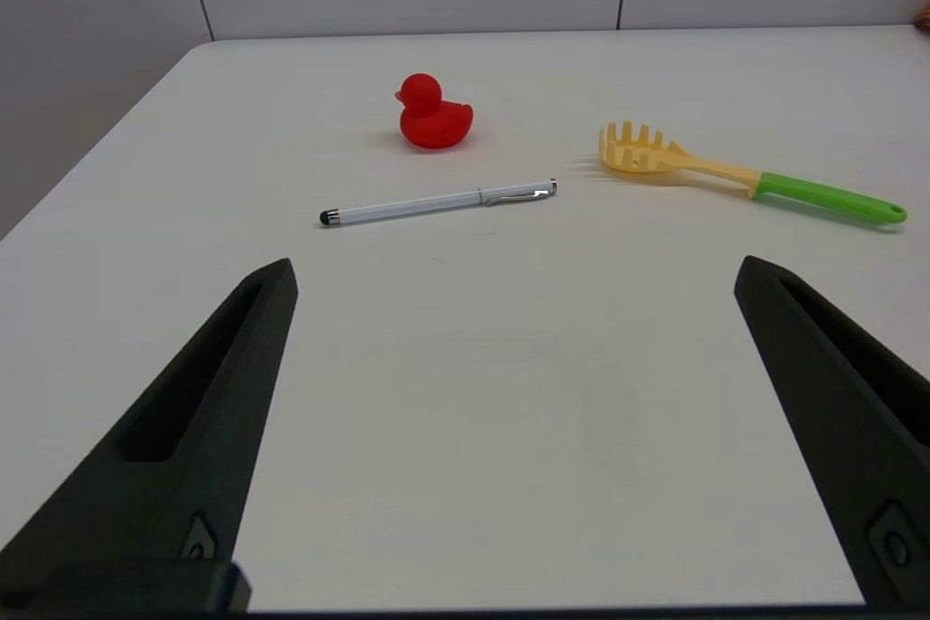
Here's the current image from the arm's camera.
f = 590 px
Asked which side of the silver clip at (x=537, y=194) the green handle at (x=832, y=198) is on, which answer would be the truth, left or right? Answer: right
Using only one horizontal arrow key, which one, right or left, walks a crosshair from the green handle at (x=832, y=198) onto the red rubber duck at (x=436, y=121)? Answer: left
